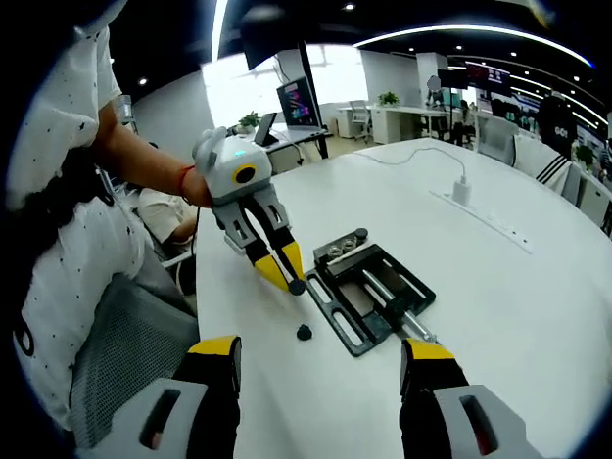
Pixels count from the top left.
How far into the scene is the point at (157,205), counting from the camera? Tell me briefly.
Depth: 791 millimetres.

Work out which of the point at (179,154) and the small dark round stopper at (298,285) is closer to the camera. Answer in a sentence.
The small dark round stopper at (298,285) is closer.

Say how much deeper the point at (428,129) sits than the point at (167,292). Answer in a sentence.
The point at (428,129) is 2734 millimetres farther back.

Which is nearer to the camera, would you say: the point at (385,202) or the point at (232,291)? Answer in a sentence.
That's the point at (232,291).

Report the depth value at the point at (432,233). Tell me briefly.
Maybe 337 millimetres.

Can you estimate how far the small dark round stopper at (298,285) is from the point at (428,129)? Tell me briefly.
Somewhere around 4086 millimetres.

